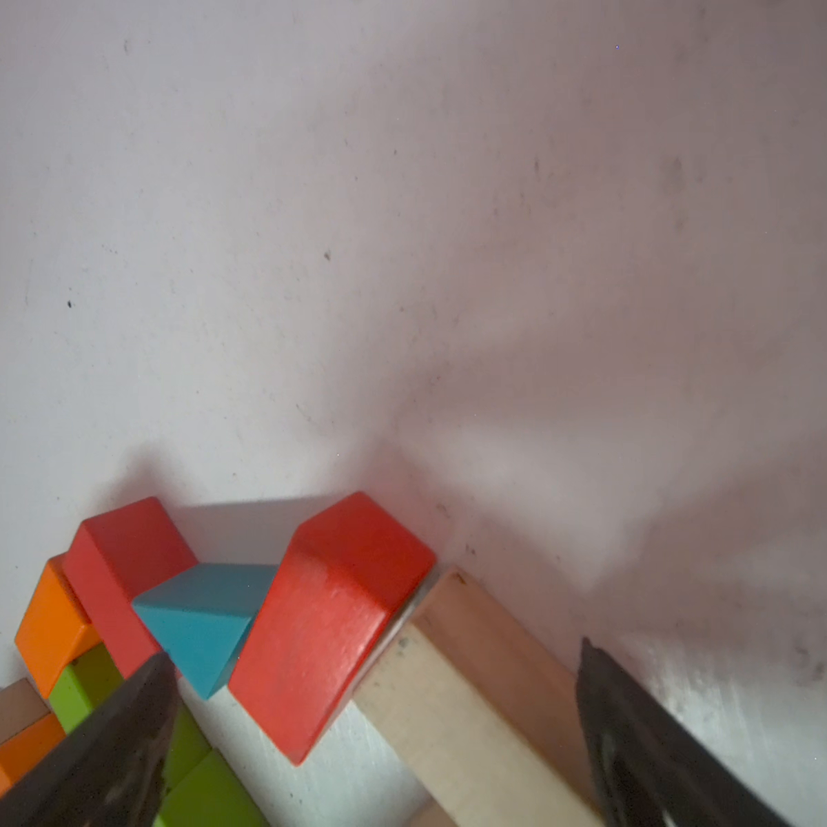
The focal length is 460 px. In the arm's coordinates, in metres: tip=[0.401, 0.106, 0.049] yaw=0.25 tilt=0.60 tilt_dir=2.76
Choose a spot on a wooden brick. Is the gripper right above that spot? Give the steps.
Wooden brick: at (465, 688)
Going straight down, the gripper lands at: (411, 643)
Gap right in the image ≈ 0.013 m
Gap up in the image ≈ -0.005 m
Image right, in the arm's axes = (cos(yaw), sin(yaw)) = (cos(0.25), sin(0.25)) = (0.969, 0.247)
Image up, in the arm's axes = (-sin(yaw), cos(yaw)) = (-0.247, 0.969)
Move = gap right · image right + gap up · image up = 0.013 · (0.969, 0.247) + (-0.005) · (-0.247, 0.969) = (0.014, -0.002) m
Target = tip + move = (0.401, 0.106) + (0.014, -0.002) = (0.415, 0.104) m
Distance to move = √(0.014² + (-0.002)²) = 0.014 m
Lined up (within 0.02 m)? 0.014 < 0.02, so yes
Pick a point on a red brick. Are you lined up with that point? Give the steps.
Red brick: at (336, 630)
Going straight down, the gripper lands at: (411, 643)
Gap right in the image ≈ -0.021 m
Gap up in the image ≈ -0.003 m
Image right, in the arm's axes = (cos(yaw), sin(yaw)) = (cos(0.25), sin(0.25)) = (0.969, 0.247)
Image up, in the arm's axes = (-sin(yaw), cos(yaw)) = (-0.247, 0.969)
Move = gap right · image right + gap up · image up = -0.021 · (0.969, 0.247) + (-0.003) · (-0.247, 0.969) = (-0.020, -0.008) m
Target = tip + move = (0.401, 0.106) + (-0.020, -0.008) = (0.381, 0.098) m
Distance to move = √((-0.020)² + (-0.008)²) = 0.022 m
Lined up (within 0.02 m)? 0.022 ≥ 0.02, so no
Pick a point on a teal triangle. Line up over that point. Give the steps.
Teal triangle: at (200, 615)
Going straight down, the gripper lands at: (411, 643)
Gap right in the image ≈ -0.070 m
Gap up in the image ≈ -0.012 m (as if seen from straight overhead; perspective puts the point's pixel above the landing spot)
Image right, in the arm's axes = (cos(yaw), sin(yaw)) = (cos(0.25), sin(0.25)) = (0.969, 0.247)
Image up, in the arm's axes = (-sin(yaw), cos(yaw)) = (-0.247, 0.969)
Move = gap right · image right + gap up · image up = -0.070 · (0.969, 0.247) + (-0.012) · (-0.247, 0.969) = (-0.065, -0.029) m
Target = tip + move = (0.401, 0.106) + (-0.065, -0.029) = (0.336, 0.077) m
Distance to move = √((-0.065)² + (-0.029)²) = 0.071 m
Lined up already (within 0.02 m)? 0.071 ≥ 0.02, so no
